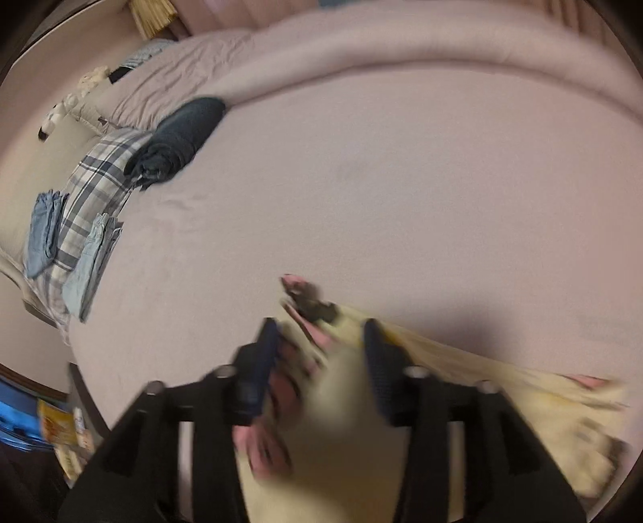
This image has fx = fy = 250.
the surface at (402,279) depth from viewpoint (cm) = 15
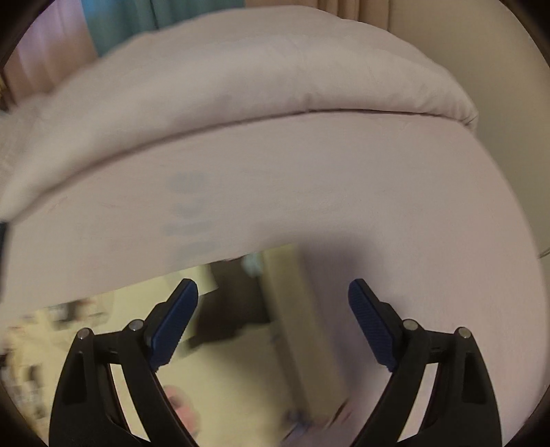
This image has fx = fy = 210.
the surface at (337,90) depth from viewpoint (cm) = 20
